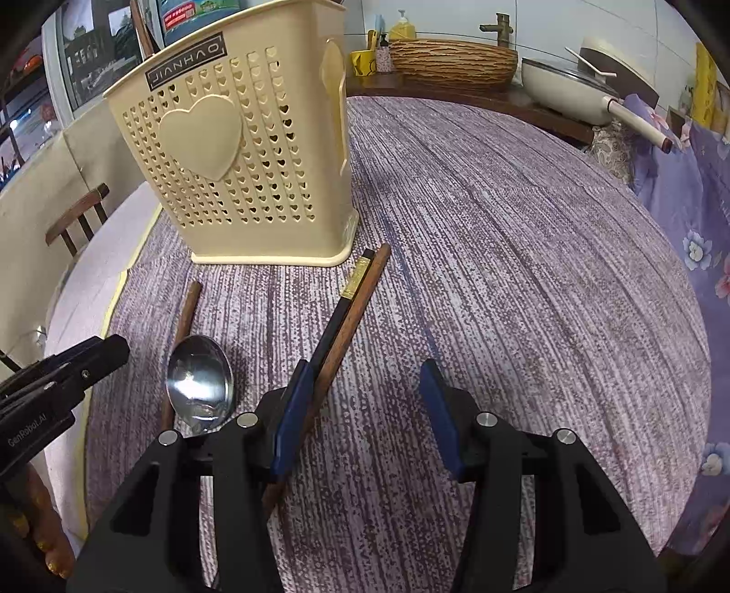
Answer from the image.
Determine the distance from the point at column 191, row 371 to the point at column 549, row 335. I need it in millimeters. Use a full sentence.
The point at column 549, row 335 lies at a distance from the point at column 191, row 371 of about 191 mm.
Compute the depth of the point at column 451, row 236 in camera coordinates. I need it in millimeters. Use a full sentence.
From where the picture was taken, the point at column 451, row 236 is about 188 mm away.
Say the depth of the point at column 382, row 156. I need it in millimeters. Use a full sentence.
The camera is separated from the point at column 382, row 156 by 277 mm.
